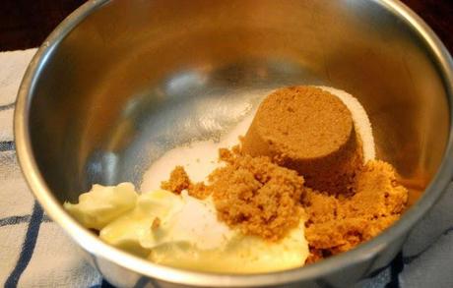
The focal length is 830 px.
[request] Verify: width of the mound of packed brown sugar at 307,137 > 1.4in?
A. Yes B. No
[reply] A.
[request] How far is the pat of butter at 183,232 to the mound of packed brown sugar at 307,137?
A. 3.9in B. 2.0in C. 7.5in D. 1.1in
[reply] A.
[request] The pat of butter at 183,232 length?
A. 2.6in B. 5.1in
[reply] B.
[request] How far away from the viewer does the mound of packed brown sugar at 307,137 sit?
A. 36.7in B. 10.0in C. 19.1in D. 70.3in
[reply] C.
